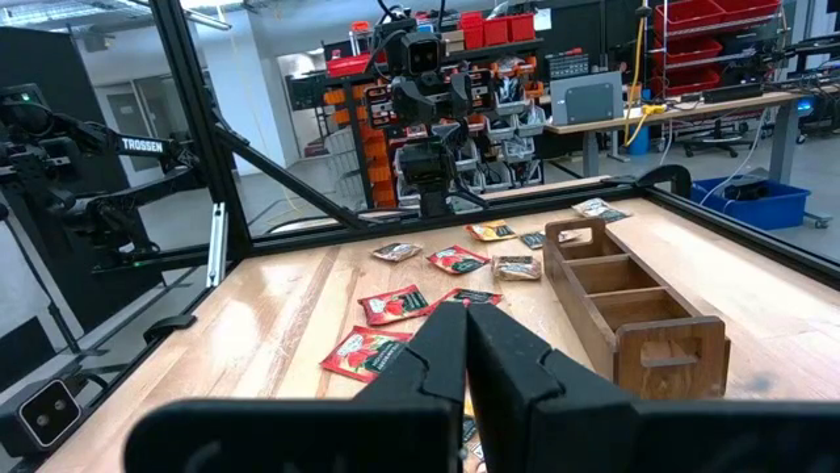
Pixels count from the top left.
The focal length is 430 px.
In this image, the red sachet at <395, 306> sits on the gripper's left.
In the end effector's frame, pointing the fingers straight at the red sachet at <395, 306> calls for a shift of 43 mm left and 192 mm down.
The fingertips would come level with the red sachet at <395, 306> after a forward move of 339 mm.
